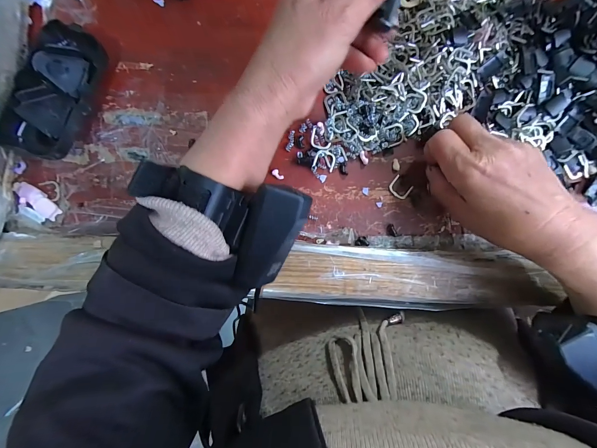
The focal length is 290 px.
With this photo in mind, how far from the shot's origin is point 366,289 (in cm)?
23.8

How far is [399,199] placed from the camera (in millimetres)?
258

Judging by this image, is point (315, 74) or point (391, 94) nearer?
point (315, 74)

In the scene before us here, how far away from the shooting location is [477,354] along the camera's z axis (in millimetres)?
220

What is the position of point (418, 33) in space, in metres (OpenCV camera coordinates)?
(0.103, -0.164, 0.249)

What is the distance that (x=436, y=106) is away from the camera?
256 mm

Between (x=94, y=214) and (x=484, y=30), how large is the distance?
14.52 inches

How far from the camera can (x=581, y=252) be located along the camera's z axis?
179mm

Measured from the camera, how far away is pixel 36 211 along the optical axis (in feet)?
0.787

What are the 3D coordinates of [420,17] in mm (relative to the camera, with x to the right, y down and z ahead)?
(105, -178, 249)

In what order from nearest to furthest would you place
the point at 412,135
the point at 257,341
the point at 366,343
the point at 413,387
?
the point at 413,387, the point at 366,343, the point at 412,135, the point at 257,341

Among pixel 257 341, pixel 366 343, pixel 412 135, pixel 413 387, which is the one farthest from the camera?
pixel 257 341

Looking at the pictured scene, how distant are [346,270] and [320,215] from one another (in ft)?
0.170

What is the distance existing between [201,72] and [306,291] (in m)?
0.214

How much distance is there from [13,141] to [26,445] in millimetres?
224

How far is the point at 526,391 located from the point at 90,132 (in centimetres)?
40.1

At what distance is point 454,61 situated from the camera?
0.251 m

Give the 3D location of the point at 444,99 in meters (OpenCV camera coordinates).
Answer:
(0.127, -0.109, 0.254)

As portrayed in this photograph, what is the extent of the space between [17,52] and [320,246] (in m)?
0.310

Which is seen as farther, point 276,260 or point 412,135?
point 412,135

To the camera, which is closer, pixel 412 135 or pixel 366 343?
pixel 366 343

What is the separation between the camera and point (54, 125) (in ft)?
0.770

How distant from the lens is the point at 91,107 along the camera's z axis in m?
0.237
